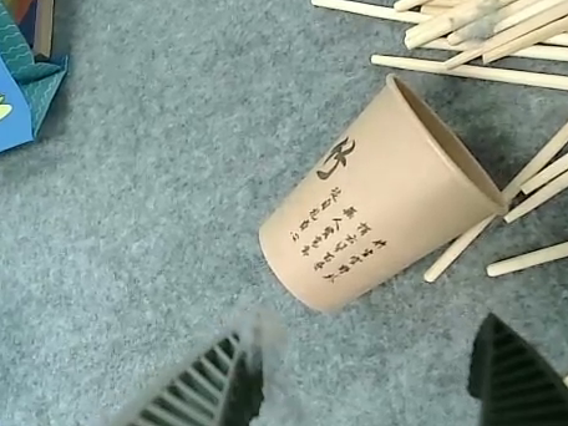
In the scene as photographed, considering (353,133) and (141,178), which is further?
(141,178)

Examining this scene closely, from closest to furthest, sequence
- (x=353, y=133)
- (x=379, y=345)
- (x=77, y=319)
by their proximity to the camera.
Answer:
(x=353, y=133) → (x=379, y=345) → (x=77, y=319)

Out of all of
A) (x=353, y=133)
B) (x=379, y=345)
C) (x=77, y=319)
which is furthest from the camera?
(x=77, y=319)

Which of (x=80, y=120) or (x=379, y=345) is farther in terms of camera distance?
(x=80, y=120)

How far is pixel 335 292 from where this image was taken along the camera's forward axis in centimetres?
23.7

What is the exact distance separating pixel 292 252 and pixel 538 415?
0.490 feet

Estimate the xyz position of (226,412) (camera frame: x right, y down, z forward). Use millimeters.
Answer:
(-10, 35, 96)

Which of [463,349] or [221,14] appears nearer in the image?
[463,349]

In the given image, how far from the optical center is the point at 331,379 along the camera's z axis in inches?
10.55

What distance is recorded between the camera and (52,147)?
0.44 metres

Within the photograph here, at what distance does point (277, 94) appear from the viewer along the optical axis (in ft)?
1.10

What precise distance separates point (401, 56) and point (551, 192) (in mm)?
110

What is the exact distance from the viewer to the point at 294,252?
0.23m

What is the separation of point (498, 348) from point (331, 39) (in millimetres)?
248

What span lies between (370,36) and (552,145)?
0.12 meters

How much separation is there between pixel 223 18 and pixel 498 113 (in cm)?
19.9

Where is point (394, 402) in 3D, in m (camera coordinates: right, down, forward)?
(0.050, 0.086, 0.250)

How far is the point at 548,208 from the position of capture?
9.42 inches

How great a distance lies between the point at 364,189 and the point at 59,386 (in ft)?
0.85

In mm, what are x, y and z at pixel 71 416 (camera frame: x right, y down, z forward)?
(-132, 126, 350)

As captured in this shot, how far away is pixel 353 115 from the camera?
0.30 meters

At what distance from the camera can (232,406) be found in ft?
0.32

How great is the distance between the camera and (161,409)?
97mm
